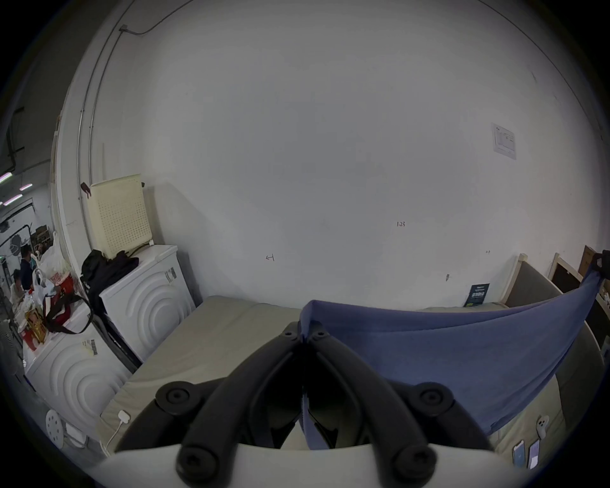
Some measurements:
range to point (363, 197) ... 75.1 centimeters
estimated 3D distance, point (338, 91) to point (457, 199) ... 74.4 centimeters
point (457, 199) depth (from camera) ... 64.6 centimeters
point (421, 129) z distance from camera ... 57.9 centimeters
